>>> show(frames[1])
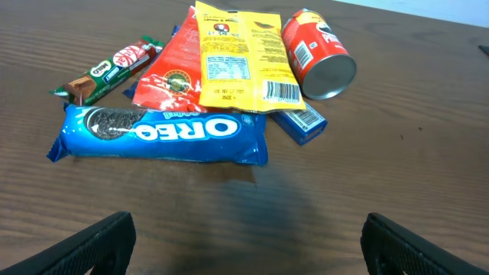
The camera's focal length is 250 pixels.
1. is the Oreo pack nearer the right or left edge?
left
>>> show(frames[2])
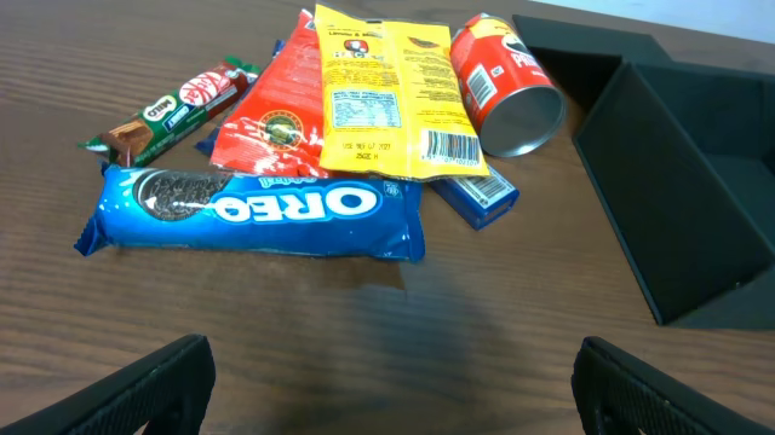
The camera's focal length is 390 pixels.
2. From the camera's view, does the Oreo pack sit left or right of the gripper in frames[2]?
left
